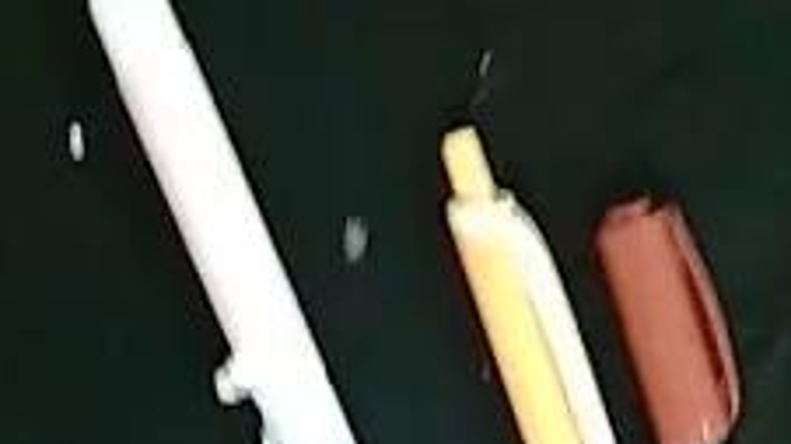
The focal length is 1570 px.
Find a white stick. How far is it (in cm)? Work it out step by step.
Pixel: (278, 368)
Edges: (228, 401), (325, 361)
Span in pixels = √((325 − 228)² + (401 − 361)²) = 105 px
True span ≈ 1.7 cm
Distance from the camera = focal length × true span / span in pixels = 1570 × 1.7 / 105 = 25.4 cm
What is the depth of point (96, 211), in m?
0.256
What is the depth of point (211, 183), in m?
0.252
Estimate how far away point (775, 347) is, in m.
0.270
